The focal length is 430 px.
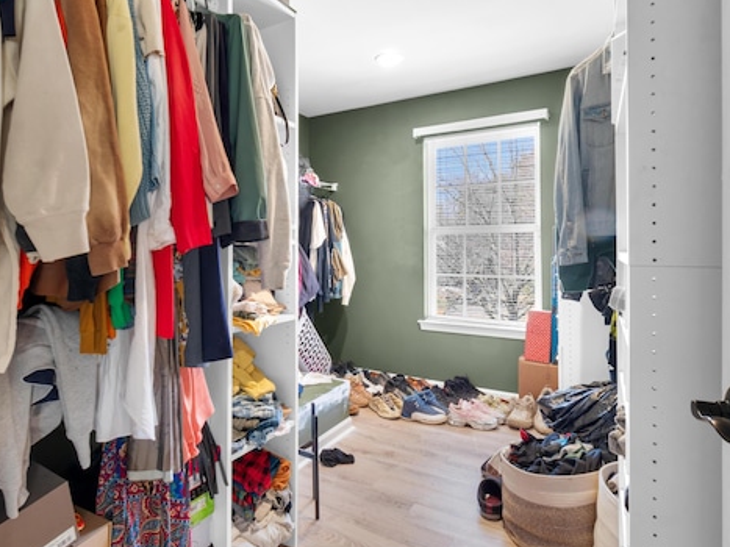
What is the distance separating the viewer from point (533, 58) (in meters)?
3.07

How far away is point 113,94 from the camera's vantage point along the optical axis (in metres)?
0.84

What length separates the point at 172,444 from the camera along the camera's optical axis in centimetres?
105

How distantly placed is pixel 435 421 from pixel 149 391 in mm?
2527

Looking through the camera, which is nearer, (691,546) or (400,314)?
(691,546)

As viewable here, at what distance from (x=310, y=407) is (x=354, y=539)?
68cm

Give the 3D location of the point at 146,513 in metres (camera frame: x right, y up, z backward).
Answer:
(-0.62, -0.68, -1.14)

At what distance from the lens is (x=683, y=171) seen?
2.58 feet

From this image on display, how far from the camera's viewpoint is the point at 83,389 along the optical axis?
92 cm

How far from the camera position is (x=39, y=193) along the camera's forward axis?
0.66 m

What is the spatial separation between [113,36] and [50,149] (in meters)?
0.34

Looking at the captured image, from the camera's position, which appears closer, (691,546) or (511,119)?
(691,546)

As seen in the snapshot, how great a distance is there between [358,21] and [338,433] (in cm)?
255

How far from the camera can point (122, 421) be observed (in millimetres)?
936

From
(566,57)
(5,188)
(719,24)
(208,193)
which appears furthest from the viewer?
(566,57)

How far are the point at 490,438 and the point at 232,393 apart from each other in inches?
79.6

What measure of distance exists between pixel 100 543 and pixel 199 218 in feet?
2.87

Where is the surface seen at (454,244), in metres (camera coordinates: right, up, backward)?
(0.74, 0.25, -3.76)

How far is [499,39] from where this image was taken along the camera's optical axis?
2775 mm

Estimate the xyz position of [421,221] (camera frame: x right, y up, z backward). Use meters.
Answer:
(0.47, 0.46, -3.81)

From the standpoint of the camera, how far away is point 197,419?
1135 millimetres

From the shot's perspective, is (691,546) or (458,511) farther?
(458,511)

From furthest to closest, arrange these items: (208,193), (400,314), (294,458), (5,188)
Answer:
(400,314) > (294,458) > (208,193) > (5,188)
